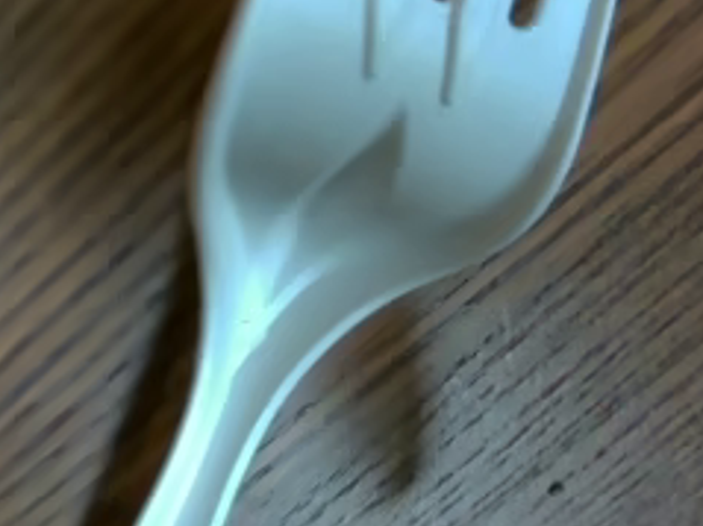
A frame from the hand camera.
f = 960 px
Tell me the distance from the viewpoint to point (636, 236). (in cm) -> 10.1cm
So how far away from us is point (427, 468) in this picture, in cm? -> 11.1cm
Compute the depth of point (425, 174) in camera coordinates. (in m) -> 0.089m
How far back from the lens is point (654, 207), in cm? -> 10.0cm
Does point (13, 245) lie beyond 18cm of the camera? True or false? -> false
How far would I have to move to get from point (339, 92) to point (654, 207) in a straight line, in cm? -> 3.6cm
